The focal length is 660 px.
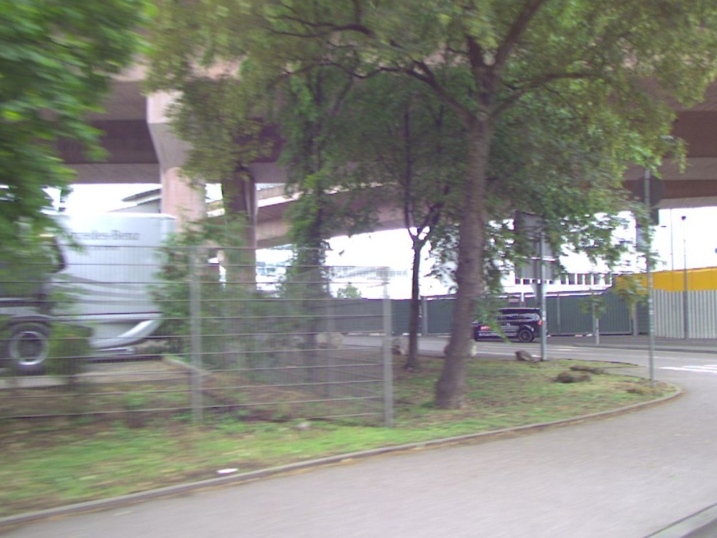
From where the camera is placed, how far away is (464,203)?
442 inches

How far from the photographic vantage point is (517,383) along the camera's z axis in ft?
46.9

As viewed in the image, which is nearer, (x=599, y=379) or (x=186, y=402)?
(x=186, y=402)

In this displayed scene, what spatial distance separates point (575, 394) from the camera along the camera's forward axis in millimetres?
11639

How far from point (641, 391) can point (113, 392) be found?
8891 millimetres

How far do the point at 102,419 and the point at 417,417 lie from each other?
4.31 meters

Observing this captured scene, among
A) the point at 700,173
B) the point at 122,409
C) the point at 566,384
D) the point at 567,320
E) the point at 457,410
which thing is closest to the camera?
the point at 122,409

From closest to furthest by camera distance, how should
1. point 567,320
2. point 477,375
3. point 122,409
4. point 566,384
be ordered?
point 122,409 → point 566,384 → point 477,375 → point 567,320

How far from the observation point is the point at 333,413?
806cm

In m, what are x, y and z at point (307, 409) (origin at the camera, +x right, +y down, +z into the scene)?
(-0.63, 1.65, 7.93)

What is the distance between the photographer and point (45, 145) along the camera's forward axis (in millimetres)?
6508

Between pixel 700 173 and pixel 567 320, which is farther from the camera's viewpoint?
pixel 700 173

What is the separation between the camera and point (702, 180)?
50.7 meters

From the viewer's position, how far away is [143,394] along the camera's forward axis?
7.56 meters

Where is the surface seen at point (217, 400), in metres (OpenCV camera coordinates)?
(-1.66, 1.49, 7.58)

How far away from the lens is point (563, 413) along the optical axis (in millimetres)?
9299

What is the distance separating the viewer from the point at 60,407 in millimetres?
6957

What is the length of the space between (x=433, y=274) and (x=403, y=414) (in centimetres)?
905

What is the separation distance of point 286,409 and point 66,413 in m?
2.48

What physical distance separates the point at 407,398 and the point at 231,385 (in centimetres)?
532

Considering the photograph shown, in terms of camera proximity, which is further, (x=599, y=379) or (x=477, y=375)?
(x=477, y=375)

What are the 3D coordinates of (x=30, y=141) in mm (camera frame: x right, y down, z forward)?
(-3310, -1238, 6516)

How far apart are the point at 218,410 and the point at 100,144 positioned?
10.3ft
